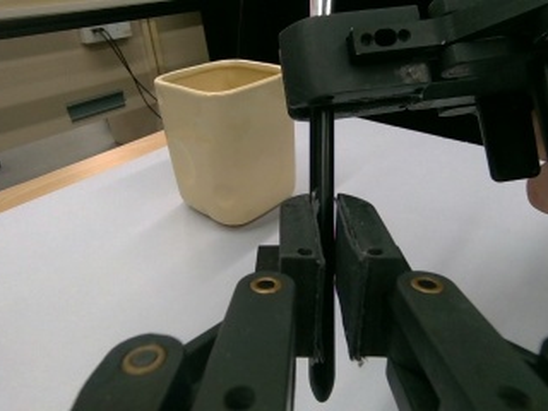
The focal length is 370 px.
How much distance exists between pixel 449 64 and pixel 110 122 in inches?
81.54

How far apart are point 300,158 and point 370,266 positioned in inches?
12.81

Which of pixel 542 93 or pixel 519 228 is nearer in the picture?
pixel 542 93

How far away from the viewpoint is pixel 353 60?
0.10m

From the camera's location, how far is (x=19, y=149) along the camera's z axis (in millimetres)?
1934

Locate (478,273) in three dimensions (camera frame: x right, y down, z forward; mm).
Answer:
(134, 44, 238)

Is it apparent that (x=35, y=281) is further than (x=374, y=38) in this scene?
Yes

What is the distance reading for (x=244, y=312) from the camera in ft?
0.20

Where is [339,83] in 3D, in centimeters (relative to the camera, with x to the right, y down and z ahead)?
(1.8, -3.4, 10.3)

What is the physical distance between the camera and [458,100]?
0.435 ft

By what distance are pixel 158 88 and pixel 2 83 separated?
46.82 inches

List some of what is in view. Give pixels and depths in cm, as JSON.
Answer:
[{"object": "cream cup", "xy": [226, 136], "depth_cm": 24.5}]

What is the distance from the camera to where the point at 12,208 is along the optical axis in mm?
366

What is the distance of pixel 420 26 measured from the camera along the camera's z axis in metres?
0.10

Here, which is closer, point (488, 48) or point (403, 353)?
point (403, 353)

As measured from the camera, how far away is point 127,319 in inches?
8.89

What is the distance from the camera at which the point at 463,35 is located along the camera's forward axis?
9.7 cm

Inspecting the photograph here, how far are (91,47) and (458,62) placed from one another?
1.43 m
